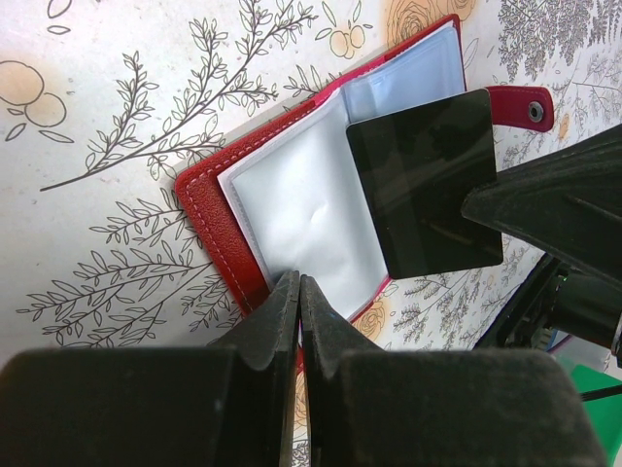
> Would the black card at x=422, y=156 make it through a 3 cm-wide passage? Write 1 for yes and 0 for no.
0
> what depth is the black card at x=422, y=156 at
15.3 cm
